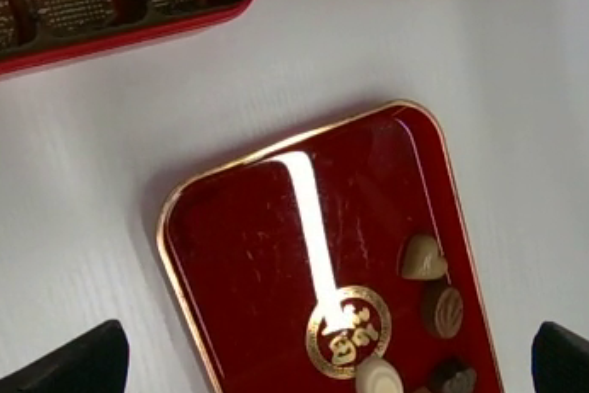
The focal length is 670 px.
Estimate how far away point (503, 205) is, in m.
0.425
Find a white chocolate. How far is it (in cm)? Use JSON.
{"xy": [378, 381], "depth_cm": 38.8}
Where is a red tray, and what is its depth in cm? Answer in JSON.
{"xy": [302, 225], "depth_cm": 36.2}
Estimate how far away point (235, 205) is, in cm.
34.3
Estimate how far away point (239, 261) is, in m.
0.350
